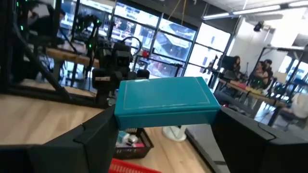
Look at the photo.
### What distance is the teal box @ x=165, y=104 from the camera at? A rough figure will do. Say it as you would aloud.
ten centimetres

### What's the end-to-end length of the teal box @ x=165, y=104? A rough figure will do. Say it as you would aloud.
six centimetres

